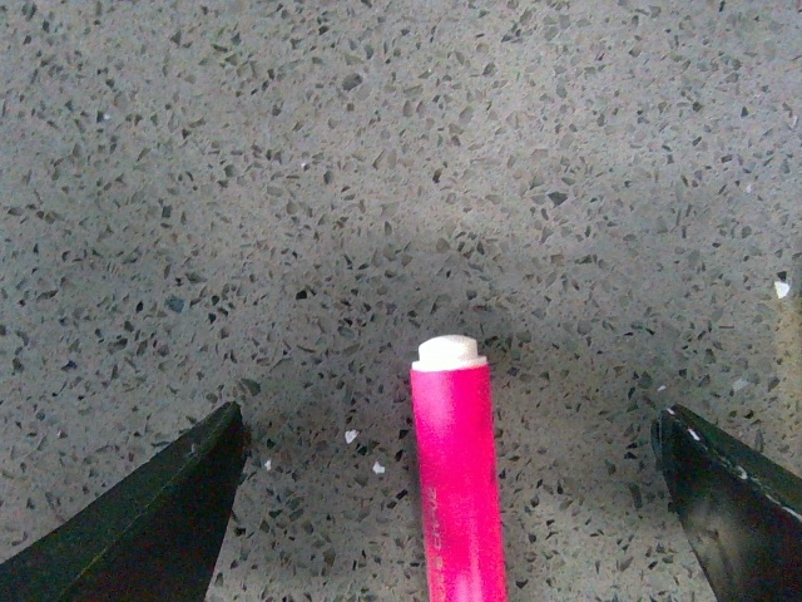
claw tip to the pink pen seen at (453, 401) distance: 0.9 centimetres
